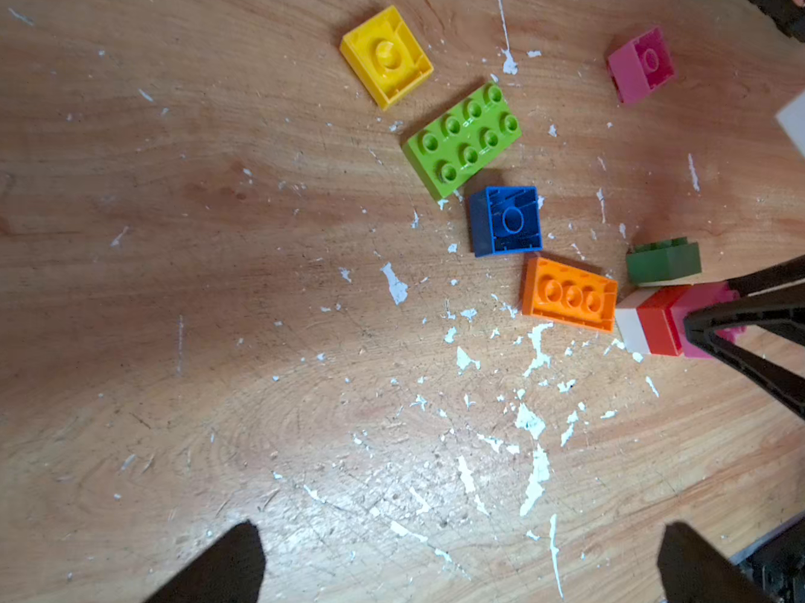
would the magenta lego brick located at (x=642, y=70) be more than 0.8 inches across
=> Yes.
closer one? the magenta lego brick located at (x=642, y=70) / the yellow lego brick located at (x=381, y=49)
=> The yellow lego brick.
